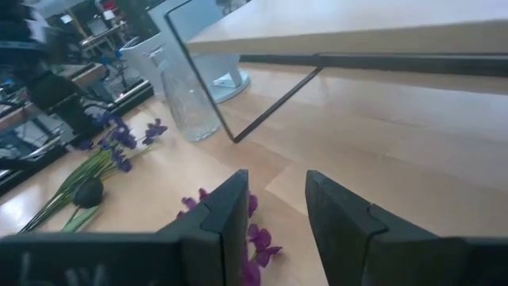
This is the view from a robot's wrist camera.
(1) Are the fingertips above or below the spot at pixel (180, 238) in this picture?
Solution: The fingertips appear above the spot at pixel (180, 238) in the picture.
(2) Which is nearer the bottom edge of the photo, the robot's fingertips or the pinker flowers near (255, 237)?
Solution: The pinker flowers near (255, 237) is nearer the bottom of the photo than the robot's fingertips.
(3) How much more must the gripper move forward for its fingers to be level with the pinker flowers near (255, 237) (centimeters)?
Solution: 7 cm along the approach axis.
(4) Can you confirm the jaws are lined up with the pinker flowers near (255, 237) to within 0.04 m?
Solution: No
